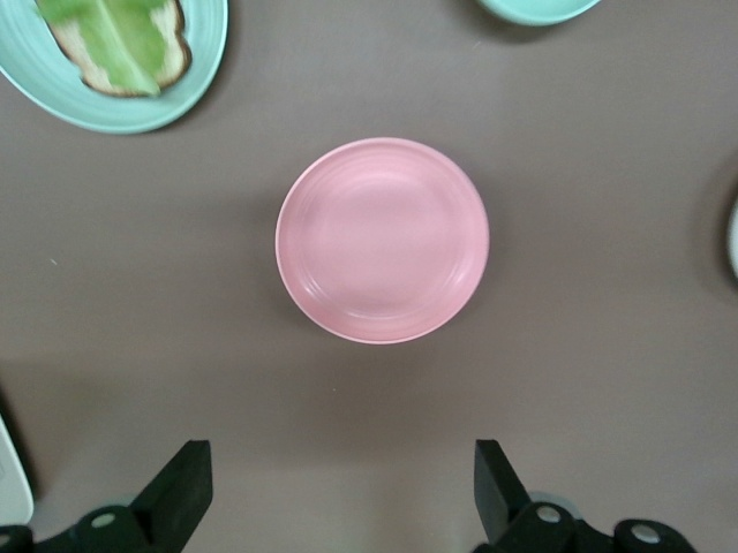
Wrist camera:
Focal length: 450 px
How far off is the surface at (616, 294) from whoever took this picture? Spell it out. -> Four hundred sixty-three millimetres.
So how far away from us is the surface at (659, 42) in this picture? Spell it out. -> Three hundred eighty-four millimetres.
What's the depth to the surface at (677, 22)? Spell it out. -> Three hundred eighty millimetres.
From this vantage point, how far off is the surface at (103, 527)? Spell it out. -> One hundred millimetres.
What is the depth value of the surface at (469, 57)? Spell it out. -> Three hundred eighty-four millimetres.
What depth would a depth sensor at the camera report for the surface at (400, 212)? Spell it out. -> Four hundred twenty-four millimetres.
